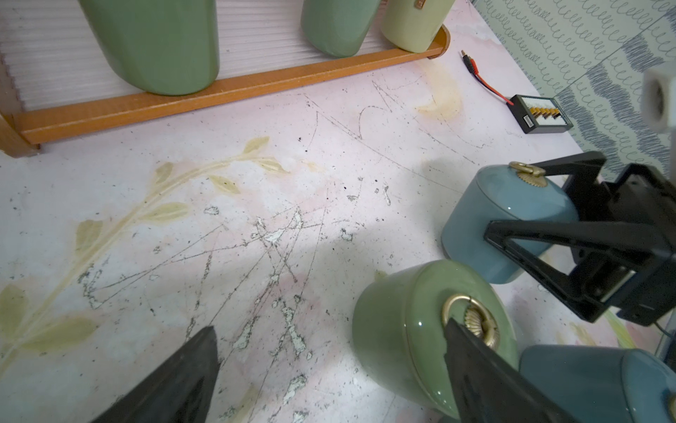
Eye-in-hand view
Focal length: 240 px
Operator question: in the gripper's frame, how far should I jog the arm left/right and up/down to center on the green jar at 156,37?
To line the gripper up with the green jar at 156,37 in its own frame, it should move 10.6 centimeters left and 10.8 centimeters up.

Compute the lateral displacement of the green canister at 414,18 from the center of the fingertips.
Roughly 10.2 centimeters right for the green canister at 414,18.

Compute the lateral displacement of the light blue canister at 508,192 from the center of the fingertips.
Roughly 13.4 centimeters right for the light blue canister at 508,192.

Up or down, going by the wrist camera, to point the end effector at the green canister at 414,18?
Should be up.

